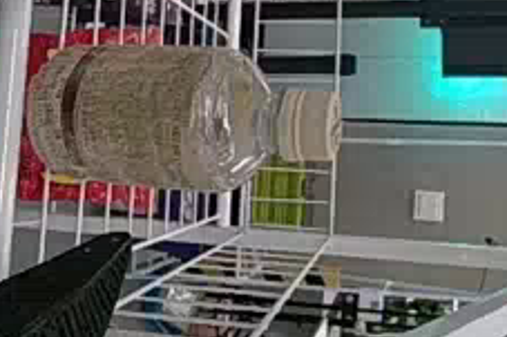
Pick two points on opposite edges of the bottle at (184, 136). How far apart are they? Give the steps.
Real span ≈ 5.7 cm
Opposite edges: (184, 47), (184, 188)
Apparent span = 188 − 47 = 141 px
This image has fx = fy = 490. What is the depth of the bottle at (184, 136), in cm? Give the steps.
Depth = focal length × real span / apparent span = 490 × 5.7 / 141 = 19.8 cm
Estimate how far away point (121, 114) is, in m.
0.186
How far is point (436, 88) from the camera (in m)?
2.057
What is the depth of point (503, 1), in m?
1.293
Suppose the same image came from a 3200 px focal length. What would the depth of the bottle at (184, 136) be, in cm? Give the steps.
Depth = focal length × real span / apparent span = 3200 × 5.7 / 141 = 129.4 cm
